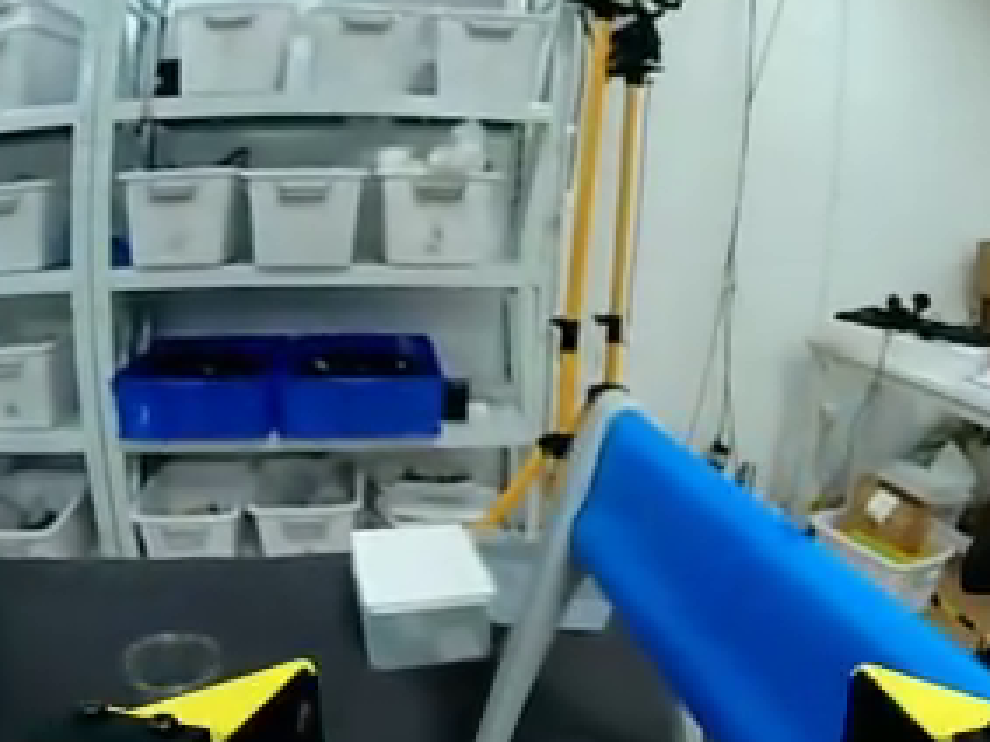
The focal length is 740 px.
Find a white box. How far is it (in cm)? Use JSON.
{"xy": [421, 579], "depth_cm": 56.9}
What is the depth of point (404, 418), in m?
1.781
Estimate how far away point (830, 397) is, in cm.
279.4
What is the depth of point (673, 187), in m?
2.459
